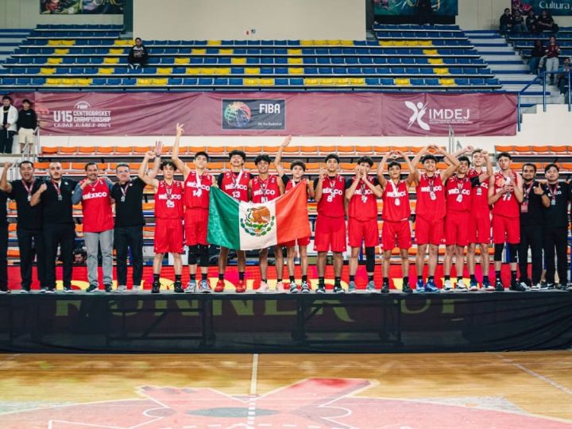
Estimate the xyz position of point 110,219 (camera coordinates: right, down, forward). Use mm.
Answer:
(-2384, 70, 10285)

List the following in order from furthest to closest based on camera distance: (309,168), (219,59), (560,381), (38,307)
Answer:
(219,59)
(309,168)
(38,307)
(560,381)

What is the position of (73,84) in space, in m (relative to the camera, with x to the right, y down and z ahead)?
(-6.04, -3.70, 21.55)

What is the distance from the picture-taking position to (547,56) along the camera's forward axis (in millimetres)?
22443

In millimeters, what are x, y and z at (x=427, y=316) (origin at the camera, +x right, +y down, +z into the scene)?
(1898, 1376, 10408)

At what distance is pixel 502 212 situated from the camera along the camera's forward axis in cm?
1054

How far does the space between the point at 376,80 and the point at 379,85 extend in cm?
47

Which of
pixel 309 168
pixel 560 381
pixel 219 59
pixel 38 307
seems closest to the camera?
pixel 560 381

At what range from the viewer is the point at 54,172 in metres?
10.2

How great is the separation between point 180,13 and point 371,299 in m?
16.7

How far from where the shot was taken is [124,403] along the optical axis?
744 cm

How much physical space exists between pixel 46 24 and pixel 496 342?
2141 cm

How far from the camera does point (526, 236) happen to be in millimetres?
10757

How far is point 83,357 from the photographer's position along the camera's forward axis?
10115 millimetres

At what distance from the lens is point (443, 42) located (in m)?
25.6

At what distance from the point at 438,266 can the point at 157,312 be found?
206 inches

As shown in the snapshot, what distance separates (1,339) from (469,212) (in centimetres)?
660

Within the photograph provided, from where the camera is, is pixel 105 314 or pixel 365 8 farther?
pixel 365 8

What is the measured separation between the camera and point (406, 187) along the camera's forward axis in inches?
407

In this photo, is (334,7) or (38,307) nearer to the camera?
(38,307)

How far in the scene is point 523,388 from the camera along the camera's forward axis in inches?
325

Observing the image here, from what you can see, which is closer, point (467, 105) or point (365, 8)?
point (467, 105)

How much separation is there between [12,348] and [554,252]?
782 cm
